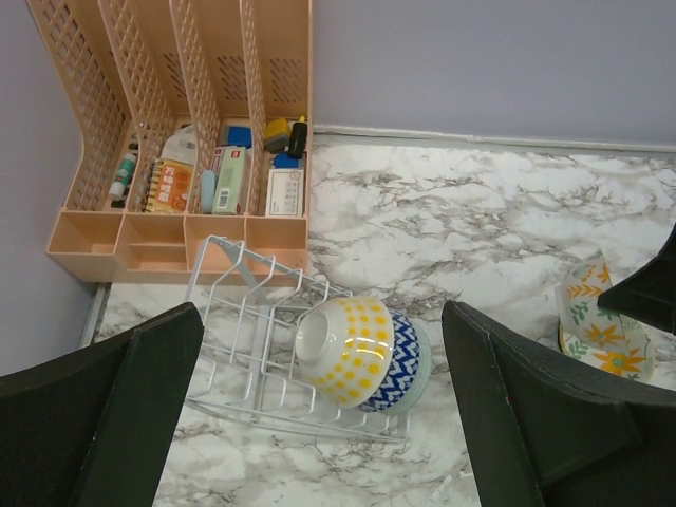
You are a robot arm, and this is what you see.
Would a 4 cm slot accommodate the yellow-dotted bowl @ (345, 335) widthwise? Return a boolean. false
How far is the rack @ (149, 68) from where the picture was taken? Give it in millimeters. 612 mm
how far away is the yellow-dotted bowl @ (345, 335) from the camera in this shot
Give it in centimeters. 38.7 cm
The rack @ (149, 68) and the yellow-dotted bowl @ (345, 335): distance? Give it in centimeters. 51.3 cm
